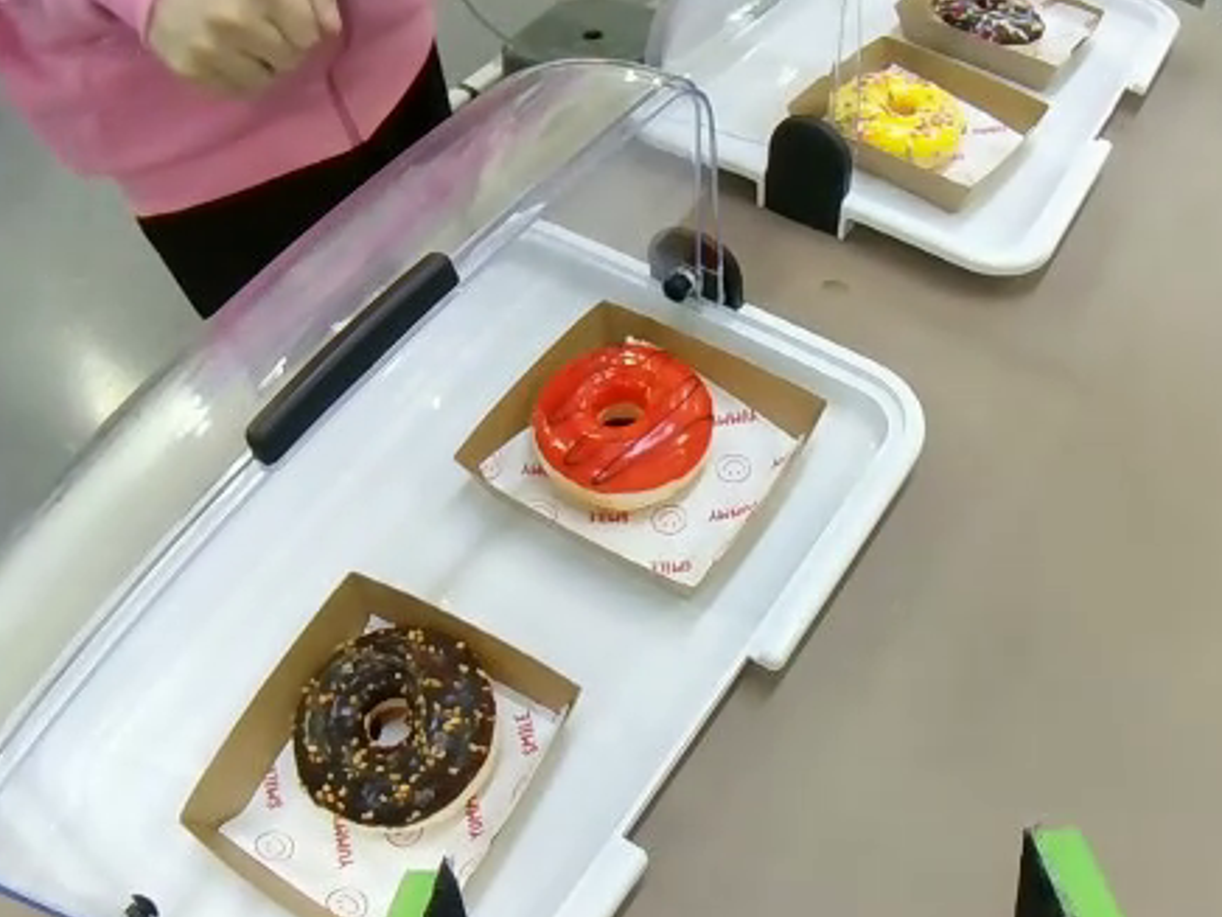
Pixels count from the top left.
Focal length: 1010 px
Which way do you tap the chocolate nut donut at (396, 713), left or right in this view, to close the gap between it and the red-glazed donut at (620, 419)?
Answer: right
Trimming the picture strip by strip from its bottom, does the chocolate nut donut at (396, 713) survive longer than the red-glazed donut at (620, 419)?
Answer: no
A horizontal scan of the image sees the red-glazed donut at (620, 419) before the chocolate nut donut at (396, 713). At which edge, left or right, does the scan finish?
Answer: left
